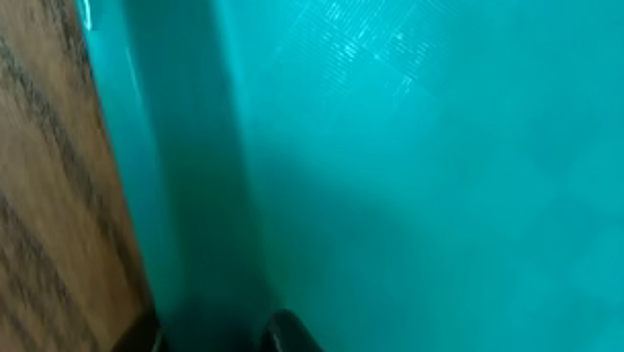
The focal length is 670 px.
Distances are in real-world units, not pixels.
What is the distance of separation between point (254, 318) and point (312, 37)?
4.3 cm

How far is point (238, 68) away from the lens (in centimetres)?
9.0

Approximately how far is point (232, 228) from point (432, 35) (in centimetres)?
4.0

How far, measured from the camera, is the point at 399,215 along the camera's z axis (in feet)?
0.345

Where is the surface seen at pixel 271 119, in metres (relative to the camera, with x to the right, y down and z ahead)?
(-0.006, -0.008, 0.094)

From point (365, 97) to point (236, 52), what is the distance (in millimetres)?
20

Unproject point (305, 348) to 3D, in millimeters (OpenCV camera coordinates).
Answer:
(-1, 20, 82)

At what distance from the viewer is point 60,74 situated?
3.30 inches

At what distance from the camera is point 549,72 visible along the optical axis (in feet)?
0.338

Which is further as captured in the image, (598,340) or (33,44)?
(598,340)

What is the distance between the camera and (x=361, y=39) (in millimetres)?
93

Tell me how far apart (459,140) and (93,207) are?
0.055 metres

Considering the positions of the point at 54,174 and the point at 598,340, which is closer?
the point at 54,174

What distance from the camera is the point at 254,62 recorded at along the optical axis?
9.0 centimetres

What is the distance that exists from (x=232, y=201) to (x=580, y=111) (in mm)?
55

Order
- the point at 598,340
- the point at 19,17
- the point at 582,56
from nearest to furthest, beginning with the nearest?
the point at 19,17, the point at 582,56, the point at 598,340

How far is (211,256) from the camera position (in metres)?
0.097

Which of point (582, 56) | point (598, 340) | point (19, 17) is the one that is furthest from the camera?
point (598, 340)

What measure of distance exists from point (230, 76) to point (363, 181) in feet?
0.085

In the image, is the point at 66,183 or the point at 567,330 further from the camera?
the point at 567,330

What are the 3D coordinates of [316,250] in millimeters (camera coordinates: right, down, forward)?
(0, 11, 104)

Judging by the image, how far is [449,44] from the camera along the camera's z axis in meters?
0.097

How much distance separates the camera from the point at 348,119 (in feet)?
0.318
